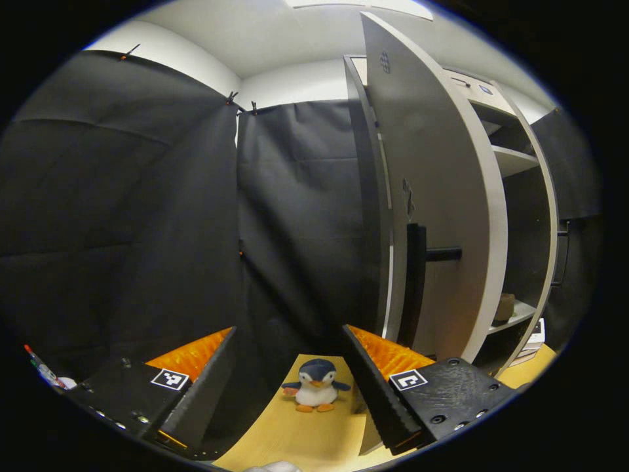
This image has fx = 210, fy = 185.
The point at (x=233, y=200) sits 79.6 centimeters from the camera.
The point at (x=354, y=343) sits 12.1 centimeters from the camera.
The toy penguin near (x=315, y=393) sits 41.6 centimeters from the camera.
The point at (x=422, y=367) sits 7.3 centimeters from the camera.
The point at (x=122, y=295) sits 36.2 centimeters from the camera.
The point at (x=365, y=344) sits 11.9 centimeters from the camera.
